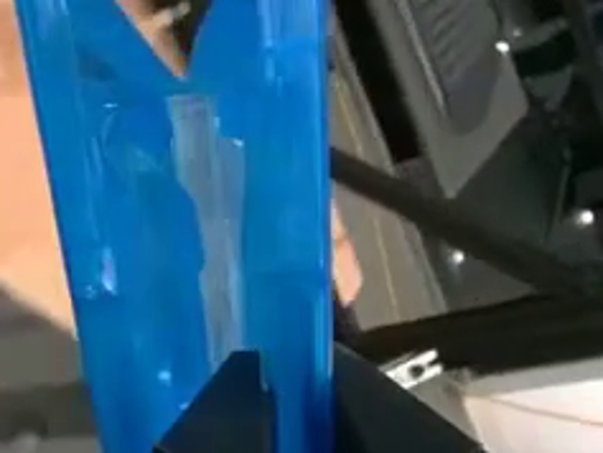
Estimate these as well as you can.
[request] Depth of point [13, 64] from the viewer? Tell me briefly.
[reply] From the viewpoint of this photo, point [13, 64] is 48.9 cm away.
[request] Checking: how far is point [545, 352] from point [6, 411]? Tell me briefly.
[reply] Measured in 3D, the distance from point [545, 352] to point [6, 411] is 40.0 cm.
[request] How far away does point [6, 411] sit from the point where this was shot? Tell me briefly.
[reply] The camera sees point [6, 411] at a depth of 41.7 cm.
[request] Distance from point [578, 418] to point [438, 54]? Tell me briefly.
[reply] Measured point to point, point [438, 54] and point [578, 418] are 241.5 cm apart.
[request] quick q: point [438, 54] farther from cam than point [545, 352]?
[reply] yes
